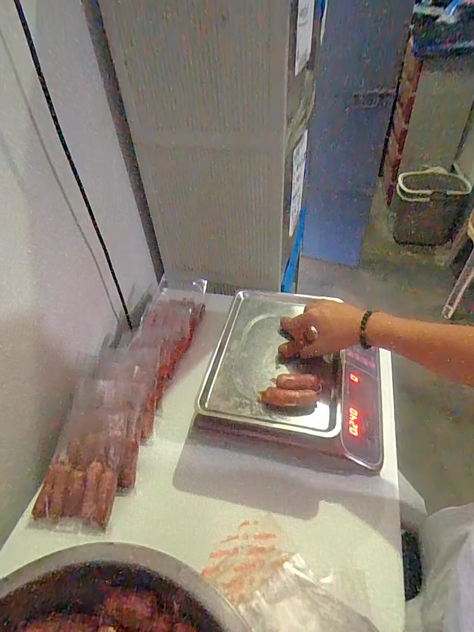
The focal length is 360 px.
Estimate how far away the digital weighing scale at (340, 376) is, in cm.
69.7
